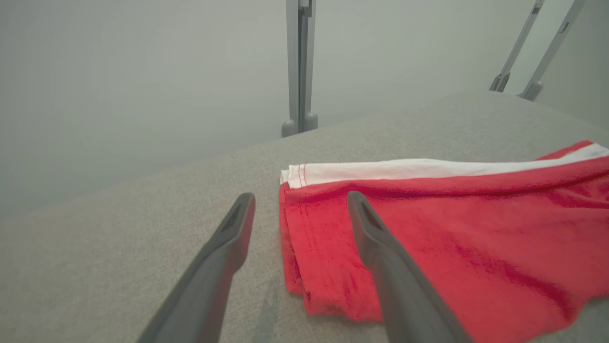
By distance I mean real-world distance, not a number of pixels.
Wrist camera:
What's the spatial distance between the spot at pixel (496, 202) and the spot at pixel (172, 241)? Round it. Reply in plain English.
Around 28 centimetres, point to point.
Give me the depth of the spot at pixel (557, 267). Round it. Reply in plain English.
I'd say 15 centimetres.
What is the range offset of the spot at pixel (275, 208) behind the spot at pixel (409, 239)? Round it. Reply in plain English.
About 4 centimetres.
